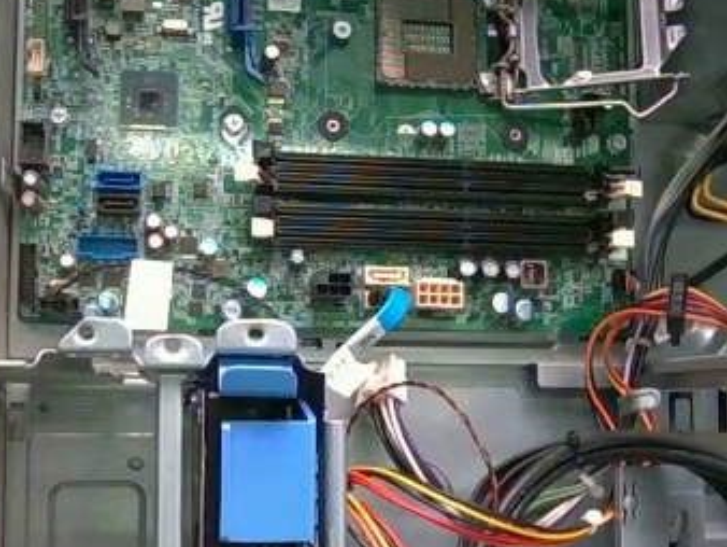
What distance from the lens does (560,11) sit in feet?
1.195

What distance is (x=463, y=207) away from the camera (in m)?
0.342

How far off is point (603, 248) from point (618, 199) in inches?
0.79

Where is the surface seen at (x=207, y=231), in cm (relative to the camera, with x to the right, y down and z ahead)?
(-5.9, -1.6, 32.2)

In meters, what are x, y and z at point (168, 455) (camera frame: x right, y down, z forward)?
(-0.042, 0.039, 0.178)

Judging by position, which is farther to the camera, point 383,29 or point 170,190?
point 383,29

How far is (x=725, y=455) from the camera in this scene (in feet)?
0.897

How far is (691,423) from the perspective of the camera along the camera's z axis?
1.177 ft

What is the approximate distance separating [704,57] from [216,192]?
0.188m

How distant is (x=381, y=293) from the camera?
32.3cm

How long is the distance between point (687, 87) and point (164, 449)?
0.260m

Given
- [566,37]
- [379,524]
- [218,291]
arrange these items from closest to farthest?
[379,524] < [218,291] < [566,37]

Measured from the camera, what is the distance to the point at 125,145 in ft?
1.049

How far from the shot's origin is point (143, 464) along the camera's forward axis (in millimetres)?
317

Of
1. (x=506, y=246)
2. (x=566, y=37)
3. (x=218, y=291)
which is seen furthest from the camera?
(x=566, y=37)

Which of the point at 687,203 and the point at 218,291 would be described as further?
the point at 687,203

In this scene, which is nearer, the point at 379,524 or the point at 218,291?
the point at 379,524

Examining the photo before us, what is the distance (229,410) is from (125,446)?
0.153 meters

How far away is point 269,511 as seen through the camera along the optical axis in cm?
17.7

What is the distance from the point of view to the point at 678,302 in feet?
1.043

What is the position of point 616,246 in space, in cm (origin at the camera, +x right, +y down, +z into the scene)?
(9.6, -0.9, 33.8)

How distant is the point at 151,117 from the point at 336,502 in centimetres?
18.8

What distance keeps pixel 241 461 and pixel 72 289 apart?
6.16 inches
